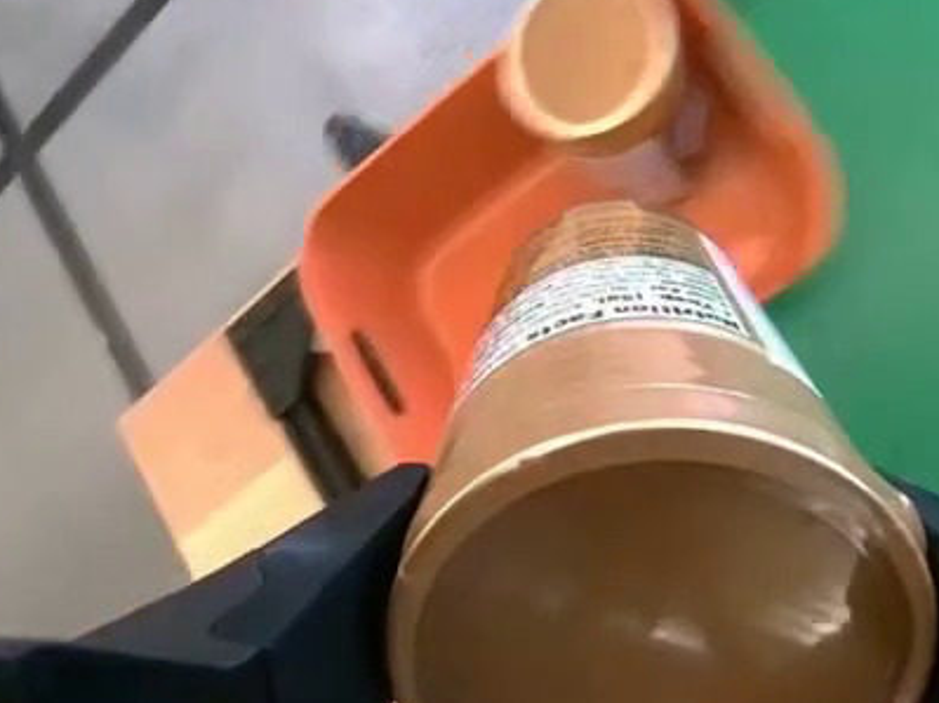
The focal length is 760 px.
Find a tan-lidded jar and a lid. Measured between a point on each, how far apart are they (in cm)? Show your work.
Tan-lidded jar: pixel (591, 78), depth ≈ 26.3 cm
Lid: pixel (671, 643), depth ≈ 8.0 cm
Gap in the image plane ≈ 13.2 cm
Depth gap = 26.3 - 8.0 = 18.3 cm
Distance = sqrt(gap in the image plane^2 + depth gap^2) = sqrt(13.2^2 + 18.3^2) = 22.6 cm
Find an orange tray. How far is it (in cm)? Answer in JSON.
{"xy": [420, 224], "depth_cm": 37.8}
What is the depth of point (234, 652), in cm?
6.2
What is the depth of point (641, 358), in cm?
8.6
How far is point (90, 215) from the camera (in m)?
1.505
